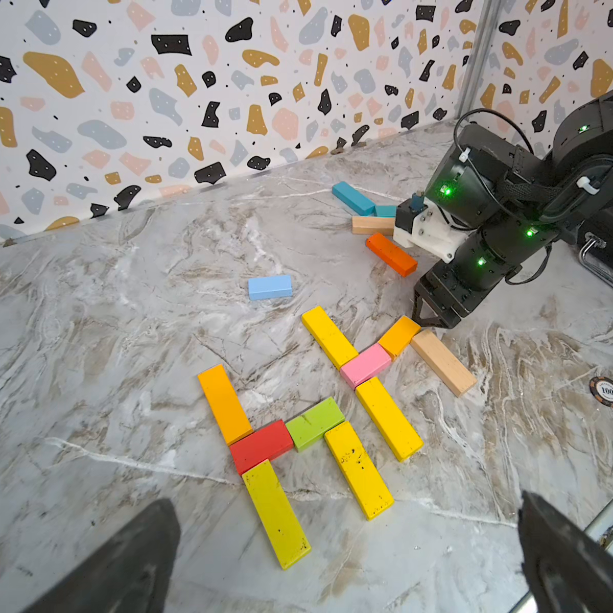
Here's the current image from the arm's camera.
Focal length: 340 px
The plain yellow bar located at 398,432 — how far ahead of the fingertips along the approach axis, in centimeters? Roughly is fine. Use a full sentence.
The plain yellow bar located at 398,432 lies ahead of the gripper tips, along the gripper axis, by 22 cm.
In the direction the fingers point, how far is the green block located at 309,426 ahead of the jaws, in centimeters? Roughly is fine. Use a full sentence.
Depth-wise, along the approach, the green block located at 309,426 lies in front of the fingers by 22 cm.
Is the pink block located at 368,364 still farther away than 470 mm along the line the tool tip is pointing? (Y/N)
N
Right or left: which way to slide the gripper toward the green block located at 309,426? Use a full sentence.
Relative to my fingers, the green block located at 309,426 is on my left.
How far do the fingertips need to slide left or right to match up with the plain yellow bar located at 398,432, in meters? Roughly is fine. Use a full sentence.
To line the gripper up with the plain yellow bar located at 398,432, it needs to move 0.06 m right.
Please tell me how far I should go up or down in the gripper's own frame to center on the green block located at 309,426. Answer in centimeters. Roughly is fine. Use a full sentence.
For the arm to point straight at the green block located at 309,426, its up/down shift in the gripper's own frame is 18 cm down.
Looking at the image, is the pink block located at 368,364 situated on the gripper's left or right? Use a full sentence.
The pink block located at 368,364 lies to the gripper's right.
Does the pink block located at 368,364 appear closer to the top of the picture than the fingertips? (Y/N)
Y.
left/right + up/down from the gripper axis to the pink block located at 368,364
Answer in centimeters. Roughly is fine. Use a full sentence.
Aligning the claw with the pink block located at 368,364 in the gripper's frame takes 3 cm right and 15 cm down.
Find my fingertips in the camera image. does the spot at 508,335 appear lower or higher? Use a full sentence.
The spot at 508,335 is higher in the camera image.
